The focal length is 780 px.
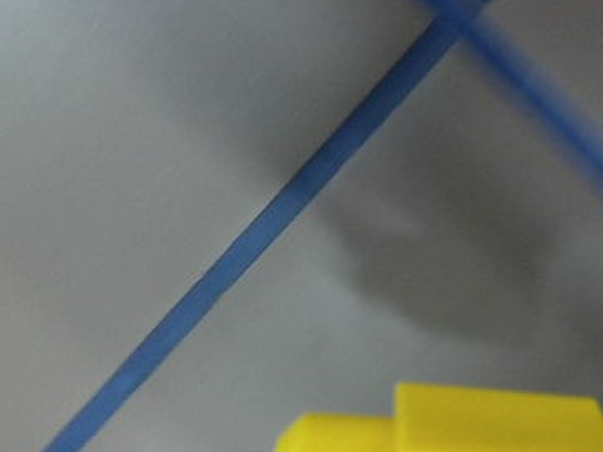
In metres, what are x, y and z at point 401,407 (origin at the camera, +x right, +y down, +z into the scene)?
(0.017, 0.032, 0.135)

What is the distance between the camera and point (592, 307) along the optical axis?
258 mm

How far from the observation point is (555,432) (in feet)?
0.42

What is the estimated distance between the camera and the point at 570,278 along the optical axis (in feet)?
0.84

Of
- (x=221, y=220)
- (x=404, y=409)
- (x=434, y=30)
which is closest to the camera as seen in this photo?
(x=404, y=409)

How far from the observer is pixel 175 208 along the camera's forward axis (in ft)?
0.92

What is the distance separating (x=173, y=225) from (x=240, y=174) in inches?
1.19

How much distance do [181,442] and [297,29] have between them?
0.506 feet

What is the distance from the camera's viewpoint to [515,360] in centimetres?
26.5

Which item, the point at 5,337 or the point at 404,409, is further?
the point at 5,337

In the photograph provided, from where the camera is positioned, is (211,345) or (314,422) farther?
(211,345)

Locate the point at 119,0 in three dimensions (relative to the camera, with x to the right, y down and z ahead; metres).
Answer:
(-0.062, -0.077, 0.272)

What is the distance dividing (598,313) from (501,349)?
0.04m

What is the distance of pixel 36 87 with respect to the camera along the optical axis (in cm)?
28.2

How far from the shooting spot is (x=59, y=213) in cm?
28.7

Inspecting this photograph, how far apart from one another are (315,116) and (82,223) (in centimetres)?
9.2

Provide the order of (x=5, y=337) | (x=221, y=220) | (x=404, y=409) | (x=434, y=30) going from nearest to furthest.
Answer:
(x=404, y=409), (x=434, y=30), (x=221, y=220), (x=5, y=337)

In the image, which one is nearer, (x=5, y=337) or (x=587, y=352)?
(x=587, y=352)

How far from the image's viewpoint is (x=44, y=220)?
0.29m

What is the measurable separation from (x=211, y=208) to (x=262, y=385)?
0.07m

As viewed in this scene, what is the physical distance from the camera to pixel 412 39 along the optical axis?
0.26 metres

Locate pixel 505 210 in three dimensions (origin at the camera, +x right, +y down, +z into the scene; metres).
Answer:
(0.069, -0.005, 0.258)
